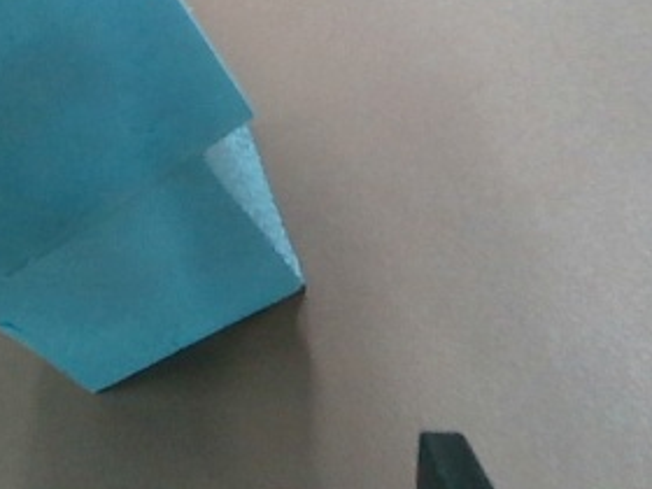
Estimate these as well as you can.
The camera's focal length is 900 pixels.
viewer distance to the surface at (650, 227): 20.3 cm
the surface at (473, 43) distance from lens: 24.6 cm
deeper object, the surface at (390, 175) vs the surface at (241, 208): The surface at (390, 175)
